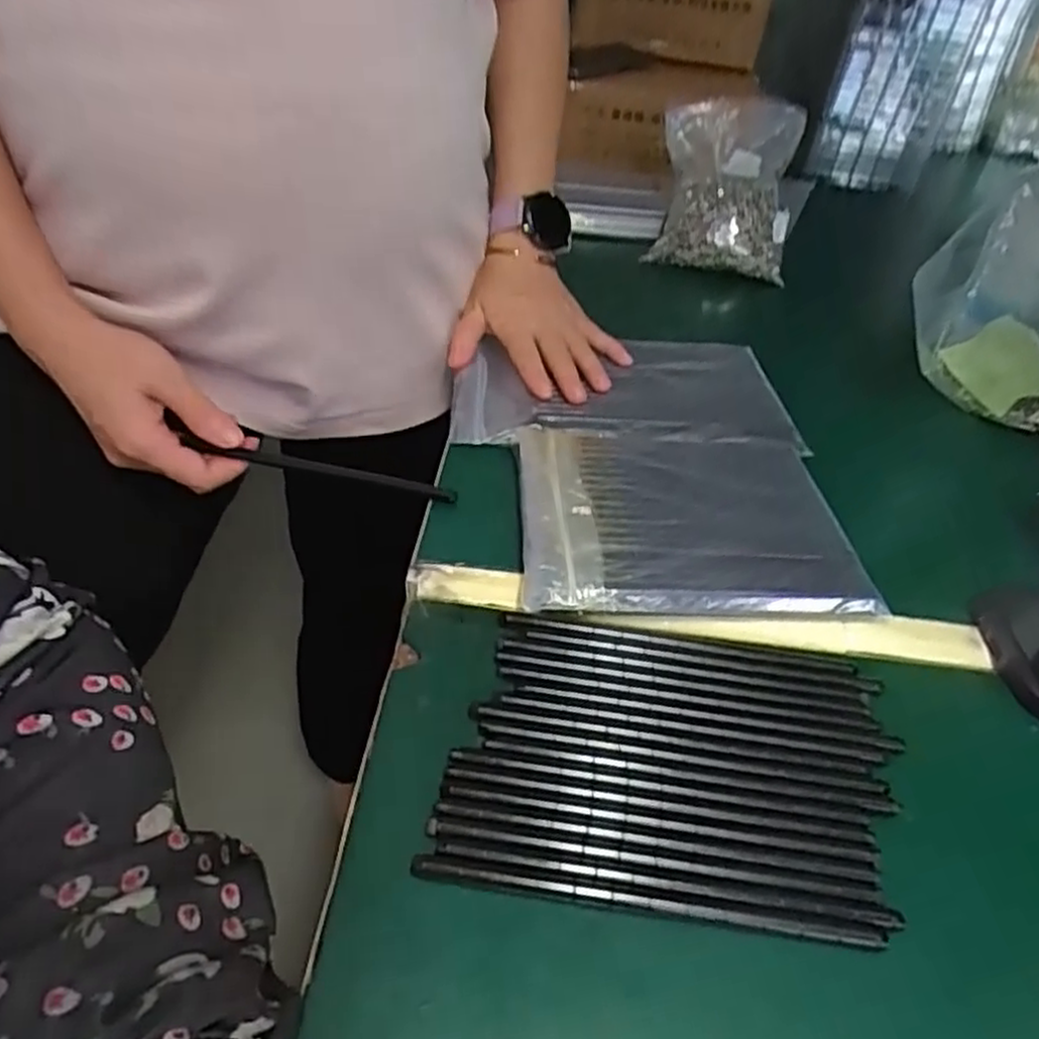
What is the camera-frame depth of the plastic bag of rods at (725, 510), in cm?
44.9
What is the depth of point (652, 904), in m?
0.284
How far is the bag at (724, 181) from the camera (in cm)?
81.3
